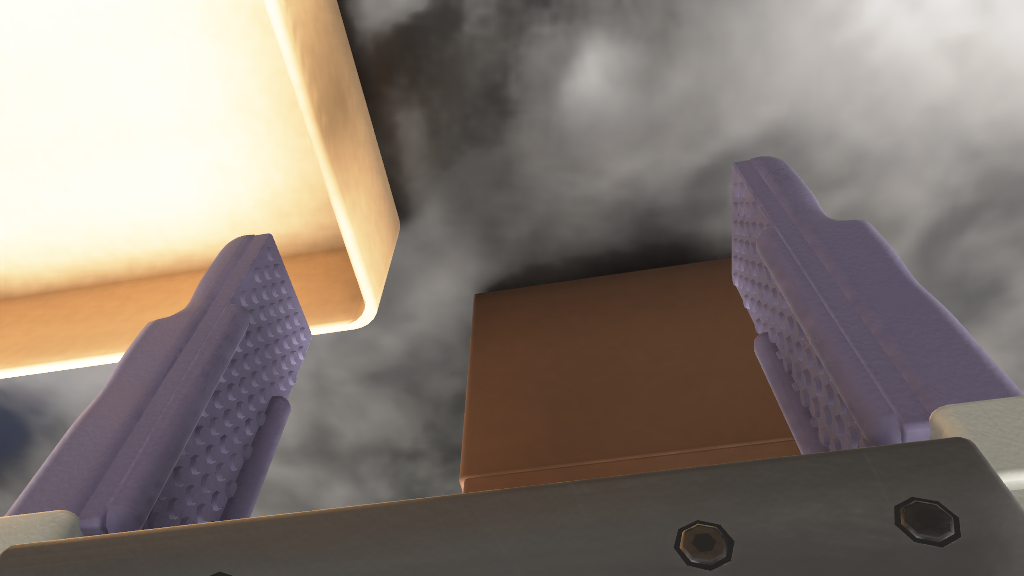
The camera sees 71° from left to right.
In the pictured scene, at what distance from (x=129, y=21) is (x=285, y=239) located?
8.8 cm

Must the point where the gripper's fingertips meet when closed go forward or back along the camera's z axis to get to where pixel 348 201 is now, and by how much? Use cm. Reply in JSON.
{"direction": "forward", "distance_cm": 5.5}

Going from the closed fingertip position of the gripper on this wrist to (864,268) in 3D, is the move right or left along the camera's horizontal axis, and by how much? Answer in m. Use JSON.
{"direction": "right", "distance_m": 0.052}

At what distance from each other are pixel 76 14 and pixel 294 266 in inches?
4.14

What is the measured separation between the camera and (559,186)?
0.266m

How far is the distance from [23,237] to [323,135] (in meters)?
0.157

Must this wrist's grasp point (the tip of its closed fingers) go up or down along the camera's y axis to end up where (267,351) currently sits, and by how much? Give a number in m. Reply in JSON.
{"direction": "down", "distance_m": 0.019}

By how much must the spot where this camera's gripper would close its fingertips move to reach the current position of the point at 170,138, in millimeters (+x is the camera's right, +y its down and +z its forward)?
(-119, -45, 97)

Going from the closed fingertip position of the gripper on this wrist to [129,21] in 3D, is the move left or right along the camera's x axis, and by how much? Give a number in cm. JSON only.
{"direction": "left", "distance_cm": 12.2}

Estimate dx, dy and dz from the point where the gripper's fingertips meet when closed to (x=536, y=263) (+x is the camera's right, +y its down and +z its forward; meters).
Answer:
(0.011, -0.003, 0.131)

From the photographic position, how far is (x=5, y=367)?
0.780 feet

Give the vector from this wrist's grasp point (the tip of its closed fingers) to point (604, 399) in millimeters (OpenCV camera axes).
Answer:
(31, 42, 73)

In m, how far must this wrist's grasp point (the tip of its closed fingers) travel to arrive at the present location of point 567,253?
0.131

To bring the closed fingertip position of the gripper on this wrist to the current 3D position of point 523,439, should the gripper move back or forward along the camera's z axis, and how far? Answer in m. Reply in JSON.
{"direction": "forward", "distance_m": 0.064}

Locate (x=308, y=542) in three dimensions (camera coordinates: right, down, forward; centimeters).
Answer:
(-1.9, 2.4, 6.6)

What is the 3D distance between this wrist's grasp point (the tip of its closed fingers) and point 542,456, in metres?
0.081

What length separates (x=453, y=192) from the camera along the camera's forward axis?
0.267 m

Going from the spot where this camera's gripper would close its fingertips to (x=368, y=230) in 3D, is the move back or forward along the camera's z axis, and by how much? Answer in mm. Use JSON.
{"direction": "forward", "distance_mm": 71}

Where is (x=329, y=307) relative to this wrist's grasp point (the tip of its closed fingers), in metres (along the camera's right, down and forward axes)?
(-0.059, 0.014, 0.082)

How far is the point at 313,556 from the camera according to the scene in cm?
6.5
